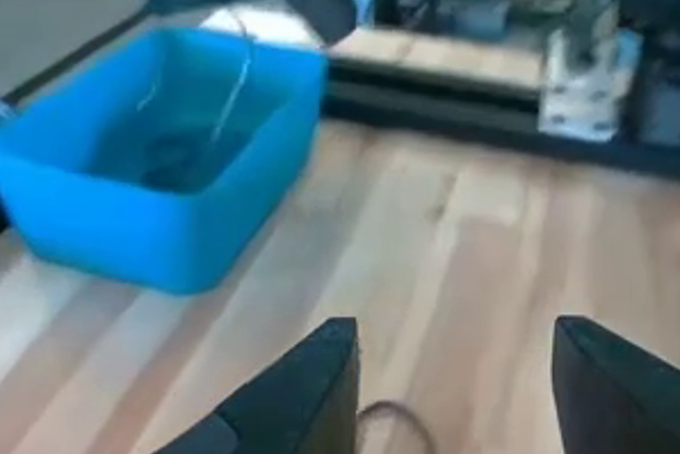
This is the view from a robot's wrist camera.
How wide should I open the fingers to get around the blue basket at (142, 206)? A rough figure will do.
Looks like 16 cm.

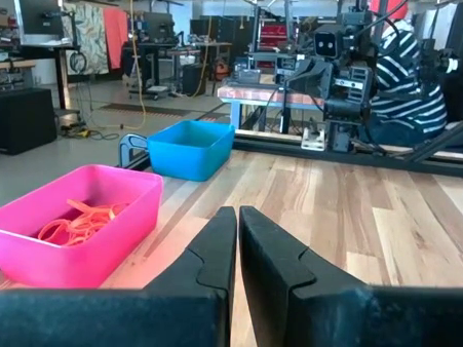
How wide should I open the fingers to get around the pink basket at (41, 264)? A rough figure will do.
Looks like 19 cm.

